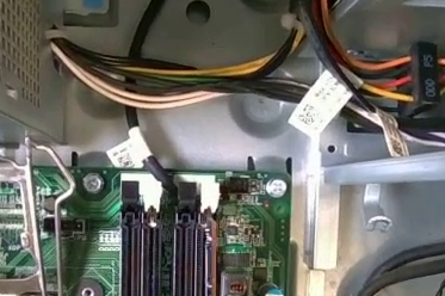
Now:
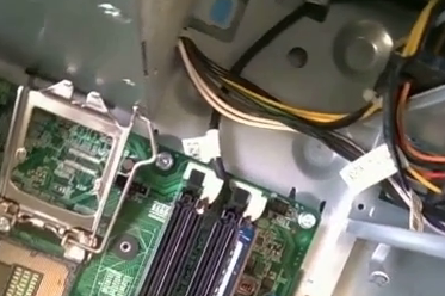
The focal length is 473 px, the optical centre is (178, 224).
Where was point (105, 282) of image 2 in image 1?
out of view
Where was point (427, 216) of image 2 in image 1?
[409, 131]
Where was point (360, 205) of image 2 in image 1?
[331, 147]
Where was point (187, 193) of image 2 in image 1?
[128, 211]
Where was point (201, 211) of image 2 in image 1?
[153, 224]
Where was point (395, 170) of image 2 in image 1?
[349, 94]
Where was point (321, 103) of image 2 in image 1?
[243, 52]
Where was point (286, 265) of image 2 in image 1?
[273, 245]
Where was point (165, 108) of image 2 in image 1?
[73, 125]
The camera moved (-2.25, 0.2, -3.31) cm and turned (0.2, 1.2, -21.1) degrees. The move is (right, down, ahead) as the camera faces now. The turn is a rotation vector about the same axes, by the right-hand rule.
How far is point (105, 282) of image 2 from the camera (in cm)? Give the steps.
Match in image 1: out of view, so can't triangulate
Estimated depth: about 21.9 cm
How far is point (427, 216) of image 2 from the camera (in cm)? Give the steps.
Match in image 1: (409, 131)
Lens distortion: small
With the camera's turn undone = (409, 131) rotated by (-0.2, -1.2, 21.1) degrees = (414, 220)
Parallax in x = 414 - 427 = -13 px
Pixels from centre = 414 - 178 = 236 px
Depth = (focal length * move right - pixels from centre * move ahead) / parallax = (473 * (-2.25) - 236 * (-3.31)) / (-13) = (-1064.25 - (-781.16)) / (-13) = -283.09 / (-13) = 21.8 cm
